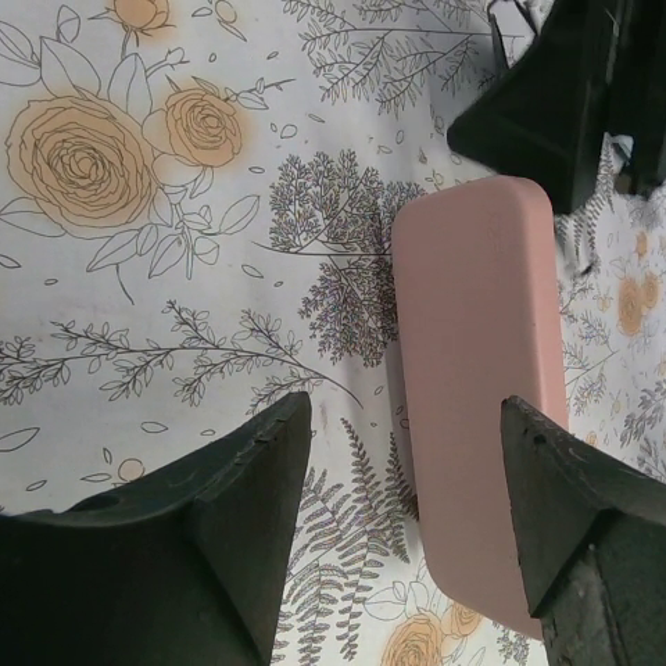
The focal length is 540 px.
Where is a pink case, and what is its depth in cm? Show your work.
Location: (473, 243)
Endpoints: (470, 184), (499, 620)
Size in the image = sqrt((499 - 470)^2 + (620 - 184)^2) = 437 px
Physical size: about 15.9 cm
Distance = focal length * physical size / size in the image = 540 * 15.9 / 437 = 19.6 cm
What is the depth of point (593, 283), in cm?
37.2
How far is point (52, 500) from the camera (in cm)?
15.1
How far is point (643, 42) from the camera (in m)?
0.19
